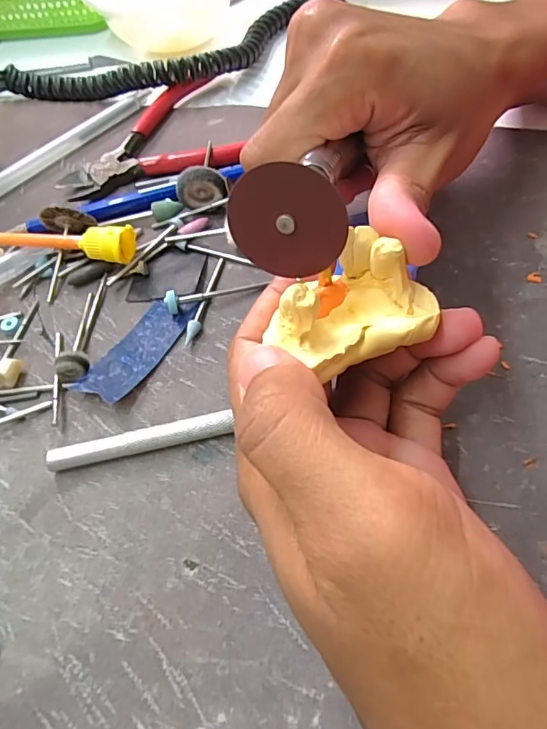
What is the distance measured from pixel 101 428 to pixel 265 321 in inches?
3.20

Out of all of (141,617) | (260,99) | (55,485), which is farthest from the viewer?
(260,99)

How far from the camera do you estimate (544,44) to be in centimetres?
19.4

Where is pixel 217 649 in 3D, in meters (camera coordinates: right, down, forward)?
(-0.015, 0.079, 0.157)

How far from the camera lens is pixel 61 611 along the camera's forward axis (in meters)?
0.167

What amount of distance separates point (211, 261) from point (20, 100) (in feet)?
0.637

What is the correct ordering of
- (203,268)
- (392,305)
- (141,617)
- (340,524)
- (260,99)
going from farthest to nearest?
(260,99)
(203,268)
(141,617)
(392,305)
(340,524)

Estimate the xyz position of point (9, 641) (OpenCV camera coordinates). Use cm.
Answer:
(-7.6, 7.8, 16.4)

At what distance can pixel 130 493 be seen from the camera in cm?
18.2

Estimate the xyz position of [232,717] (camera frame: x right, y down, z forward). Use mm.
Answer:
(-10, 92, 149)

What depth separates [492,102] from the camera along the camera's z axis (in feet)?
0.589

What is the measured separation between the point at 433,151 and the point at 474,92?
35mm

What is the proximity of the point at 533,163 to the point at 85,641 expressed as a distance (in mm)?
278

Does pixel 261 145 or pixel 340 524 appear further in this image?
pixel 261 145

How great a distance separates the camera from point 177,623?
16.2 cm

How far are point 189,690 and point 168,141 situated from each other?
25.5 centimetres

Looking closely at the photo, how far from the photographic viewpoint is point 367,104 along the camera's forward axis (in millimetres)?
149

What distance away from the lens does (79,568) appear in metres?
0.172

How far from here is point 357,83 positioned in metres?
0.145

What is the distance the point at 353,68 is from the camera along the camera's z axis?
0.470ft

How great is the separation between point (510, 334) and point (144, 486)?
0.492 feet

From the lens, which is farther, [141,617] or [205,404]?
[205,404]

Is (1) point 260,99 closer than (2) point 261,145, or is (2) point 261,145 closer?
(2) point 261,145
